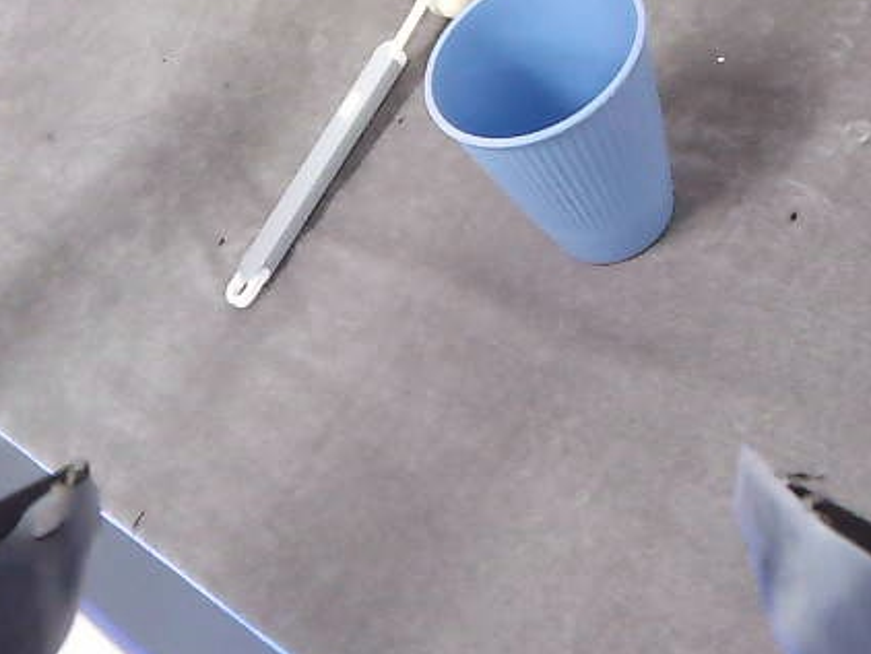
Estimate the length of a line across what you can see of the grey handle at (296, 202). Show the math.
Real size ≈ 16.7 cm
Edges: (232, 304), (398, 45)
Size in the image = √((398 - 232)² + (304 - 45)²) = 308 px
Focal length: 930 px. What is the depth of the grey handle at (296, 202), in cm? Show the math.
Distance from the camera = focal length · real size / size in the image = 930 · 16.7 / 308 = 50.4 cm
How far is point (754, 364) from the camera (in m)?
0.36
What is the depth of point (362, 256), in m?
0.47
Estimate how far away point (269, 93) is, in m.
0.56
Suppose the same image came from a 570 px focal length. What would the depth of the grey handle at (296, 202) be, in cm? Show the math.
Distance from the camera = focal length · real size / size in the image = 570 · 16.7 / 308 = 30.9 cm
